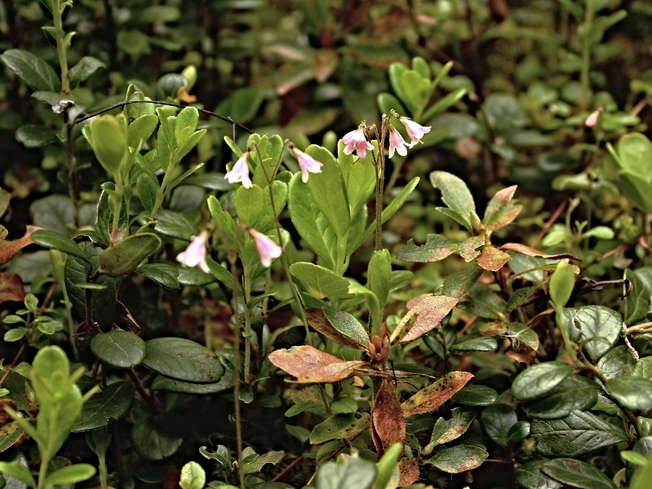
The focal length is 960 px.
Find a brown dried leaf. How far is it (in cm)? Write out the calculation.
Pixel: (314, 364)
Edges: (269, 358), (367, 364)
Apparent span = sqrt((367 - 269)**2 + (364 - 358)**2) = 98 px
True span ~ 2.7 cm
Distance = focal length * true span / apparent span = 960 * 2.7 / 98 = 26.4 cm
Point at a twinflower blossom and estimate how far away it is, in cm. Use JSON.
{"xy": [195, 253], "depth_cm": 24.5}
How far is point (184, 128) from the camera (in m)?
0.274
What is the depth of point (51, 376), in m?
0.240
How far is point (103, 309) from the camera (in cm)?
27.9
